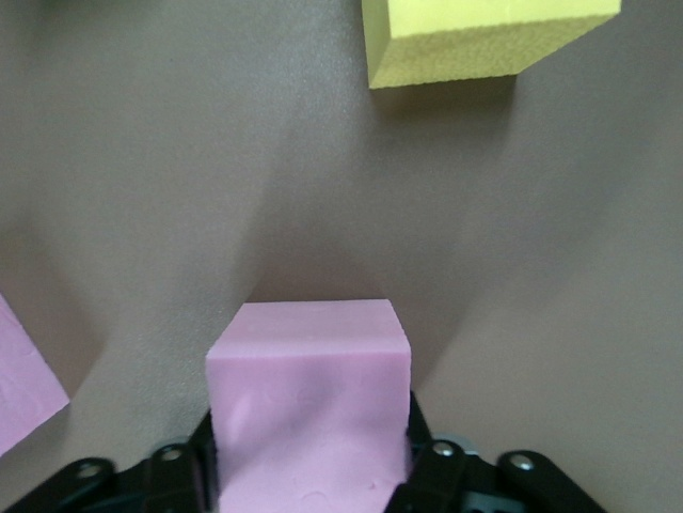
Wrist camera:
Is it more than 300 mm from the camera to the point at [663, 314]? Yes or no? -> No
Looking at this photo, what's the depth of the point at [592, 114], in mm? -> 168
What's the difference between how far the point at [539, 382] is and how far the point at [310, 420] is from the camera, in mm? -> 63
